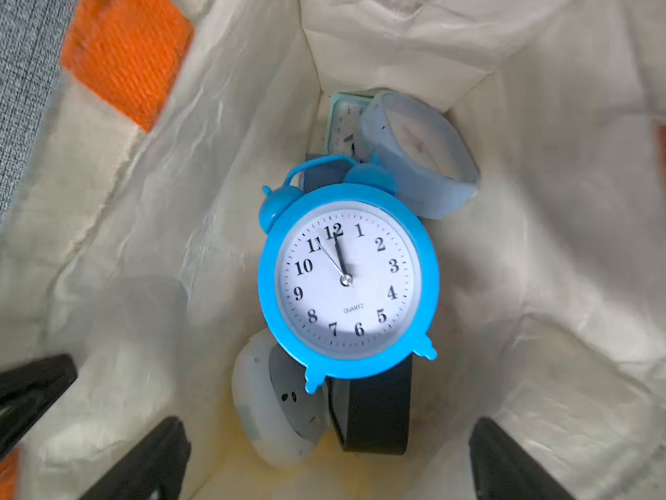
[request] Checking: how far is the blue alarm clock from my camera right now in millimeters? No need to be exact.
[reply] Its depth is about 167 mm.
[request] Robot, how far up or down in your own frame do you need to shift to line up with the blue alarm clock in millimeters? No need to be exact.
[reply] Jog 8 mm up.
